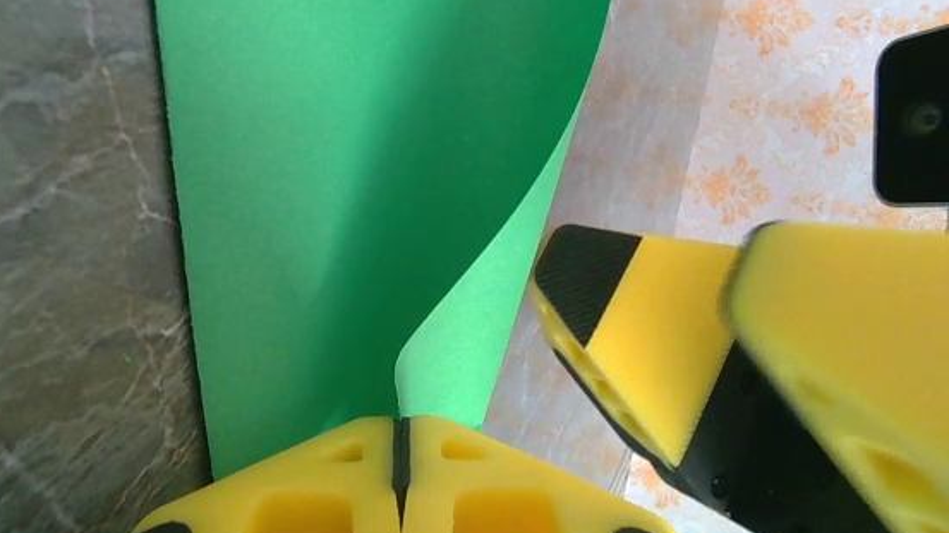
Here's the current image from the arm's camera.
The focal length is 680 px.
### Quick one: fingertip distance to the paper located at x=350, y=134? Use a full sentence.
From the fingertips, the distance to the paper located at x=350, y=134 comes to 45 mm.

